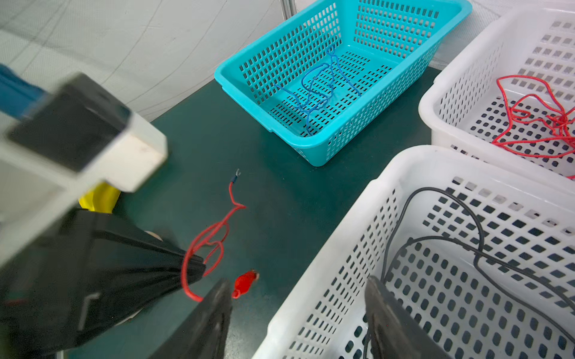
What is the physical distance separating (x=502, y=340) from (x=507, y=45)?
35.2 cm

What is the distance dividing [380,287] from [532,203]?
16.7 centimetres

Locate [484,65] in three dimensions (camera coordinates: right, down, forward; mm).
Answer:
(253, -138, 274)

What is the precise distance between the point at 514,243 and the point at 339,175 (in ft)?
0.64

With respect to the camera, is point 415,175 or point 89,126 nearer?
point 89,126

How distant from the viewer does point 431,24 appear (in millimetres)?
350

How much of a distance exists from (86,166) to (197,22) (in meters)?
0.55

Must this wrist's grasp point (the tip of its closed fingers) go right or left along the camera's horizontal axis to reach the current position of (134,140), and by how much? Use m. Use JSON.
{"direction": "left", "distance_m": 0.074}

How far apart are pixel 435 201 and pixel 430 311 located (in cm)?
10.6

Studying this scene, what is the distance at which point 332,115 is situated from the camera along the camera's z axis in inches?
15.01

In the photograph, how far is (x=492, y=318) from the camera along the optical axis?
0.639 feet

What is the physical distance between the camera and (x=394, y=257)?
23.9 cm

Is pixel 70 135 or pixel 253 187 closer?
pixel 70 135

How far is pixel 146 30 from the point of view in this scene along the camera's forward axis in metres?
0.44

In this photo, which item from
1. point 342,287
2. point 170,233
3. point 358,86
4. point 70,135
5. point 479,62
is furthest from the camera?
point 358,86

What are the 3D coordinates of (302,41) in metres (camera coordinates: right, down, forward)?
(0.010, -0.255, 0.417)

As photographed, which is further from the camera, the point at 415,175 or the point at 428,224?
the point at 428,224

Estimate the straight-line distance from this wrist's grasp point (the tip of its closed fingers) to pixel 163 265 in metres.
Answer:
0.11

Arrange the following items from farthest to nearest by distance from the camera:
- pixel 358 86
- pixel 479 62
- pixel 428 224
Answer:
pixel 358 86
pixel 479 62
pixel 428 224

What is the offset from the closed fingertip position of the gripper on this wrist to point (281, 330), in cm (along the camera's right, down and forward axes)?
(-1.0, 5.4, 4.8)

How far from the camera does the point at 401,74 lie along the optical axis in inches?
9.96

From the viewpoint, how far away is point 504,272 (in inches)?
7.98

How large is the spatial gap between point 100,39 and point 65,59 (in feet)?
0.23

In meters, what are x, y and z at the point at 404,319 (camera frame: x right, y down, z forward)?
(0.036, 0.046, 0.068)

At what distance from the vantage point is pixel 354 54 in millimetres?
471

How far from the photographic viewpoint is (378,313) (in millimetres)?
79

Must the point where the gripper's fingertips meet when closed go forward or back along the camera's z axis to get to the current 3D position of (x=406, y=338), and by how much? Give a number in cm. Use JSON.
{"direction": "back", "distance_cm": 3.3}
